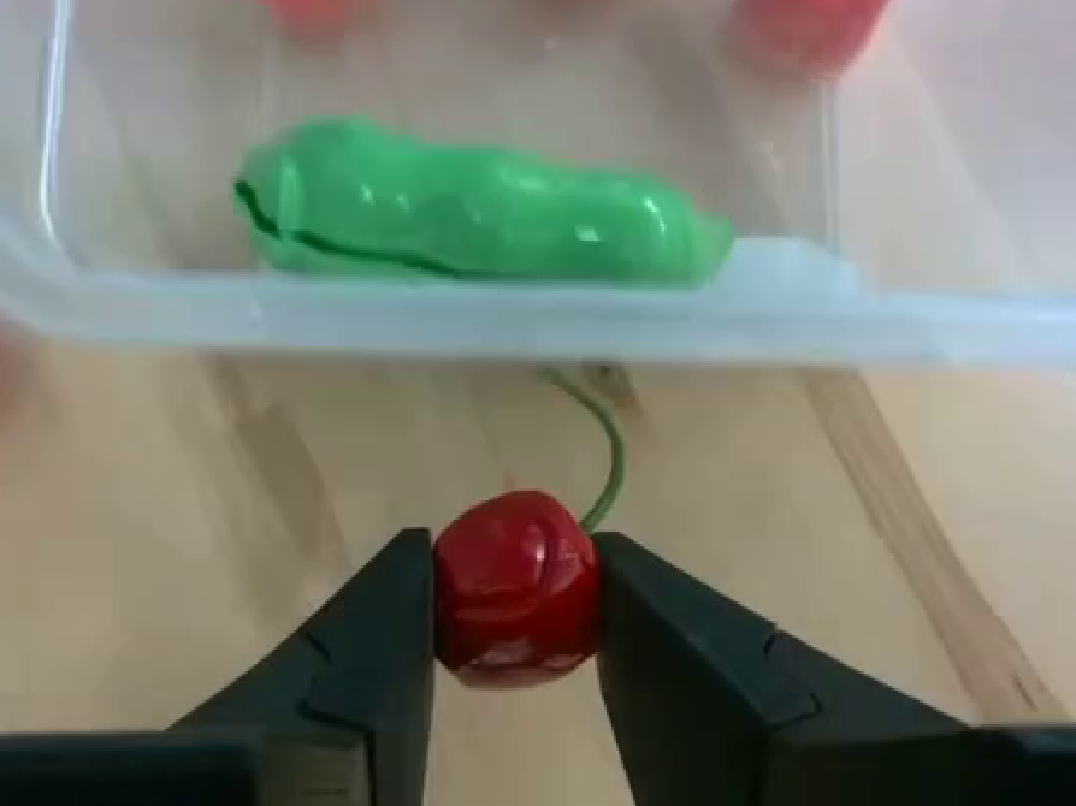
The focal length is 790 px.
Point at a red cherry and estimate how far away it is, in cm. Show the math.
Position in the image: (516, 590)
Edges: (514, 491), (519, 677)
Size in the image = √((519 - 514)² + (677 - 491)²) = 186 px
Actual size ≈ 2.3 cm
Depth = focal length × actual size / size in the image = 790 × 2.3 / 186 = 9.8 cm
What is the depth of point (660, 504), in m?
0.16
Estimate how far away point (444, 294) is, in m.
0.12
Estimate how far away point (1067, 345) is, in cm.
16.0
